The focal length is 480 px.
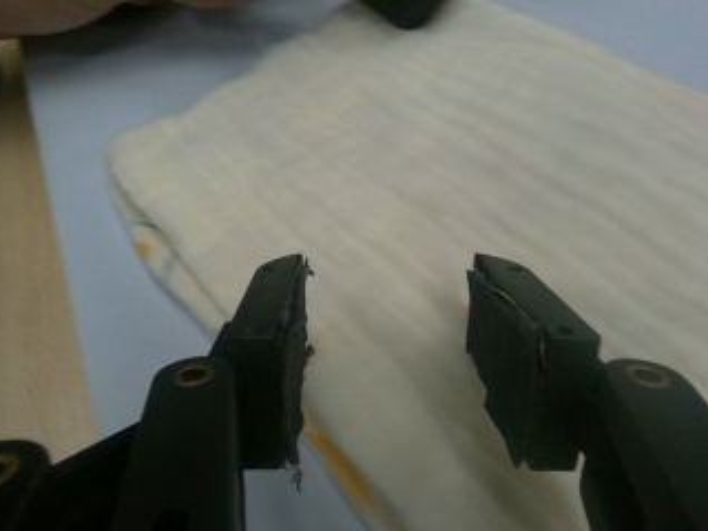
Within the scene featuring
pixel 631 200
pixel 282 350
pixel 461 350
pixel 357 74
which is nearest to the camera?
pixel 282 350

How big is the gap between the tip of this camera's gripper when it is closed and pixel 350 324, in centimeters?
1.9

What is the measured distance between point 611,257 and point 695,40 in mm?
94

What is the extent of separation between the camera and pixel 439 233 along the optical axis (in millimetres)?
140

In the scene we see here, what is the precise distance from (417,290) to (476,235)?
0.030 m

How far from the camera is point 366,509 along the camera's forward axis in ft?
0.358

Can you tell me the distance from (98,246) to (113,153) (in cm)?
4.0

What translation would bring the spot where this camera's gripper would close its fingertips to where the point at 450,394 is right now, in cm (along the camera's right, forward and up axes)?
(1.3, -1.3, -2.0)

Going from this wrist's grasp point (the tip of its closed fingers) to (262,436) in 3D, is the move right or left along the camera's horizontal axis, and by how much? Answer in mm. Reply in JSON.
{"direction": "left", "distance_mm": 21}

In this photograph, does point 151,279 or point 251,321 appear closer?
point 251,321

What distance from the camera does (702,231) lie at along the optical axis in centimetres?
12.9

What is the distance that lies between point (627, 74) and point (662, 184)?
46 mm

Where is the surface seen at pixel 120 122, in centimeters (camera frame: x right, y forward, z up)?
(-9.0, 18.2, 5.5)

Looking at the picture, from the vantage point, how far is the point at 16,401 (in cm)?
14.6

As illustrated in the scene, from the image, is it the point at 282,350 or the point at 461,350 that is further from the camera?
the point at 461,350

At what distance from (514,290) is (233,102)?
0.138m

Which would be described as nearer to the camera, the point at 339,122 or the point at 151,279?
the point at 151,279

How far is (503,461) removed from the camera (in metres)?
0.090

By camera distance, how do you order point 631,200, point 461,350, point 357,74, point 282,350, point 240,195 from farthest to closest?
point 357,74, point 240,195, point 631,200, point 461,350, point 282,350

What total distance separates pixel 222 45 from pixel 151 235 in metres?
0.093

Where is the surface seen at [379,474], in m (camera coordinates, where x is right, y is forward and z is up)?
(0.006, 0.111, -0.048)

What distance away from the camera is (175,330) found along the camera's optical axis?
0.137 meters

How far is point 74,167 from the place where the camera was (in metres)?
0.174

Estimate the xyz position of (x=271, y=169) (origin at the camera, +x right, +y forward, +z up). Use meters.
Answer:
(-0.028, 0.162, 0.032)

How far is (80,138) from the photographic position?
0.181 metres

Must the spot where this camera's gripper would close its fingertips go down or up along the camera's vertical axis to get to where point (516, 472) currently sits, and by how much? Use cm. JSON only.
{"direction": "down", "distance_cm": 3.2}

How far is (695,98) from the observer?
15.1cm
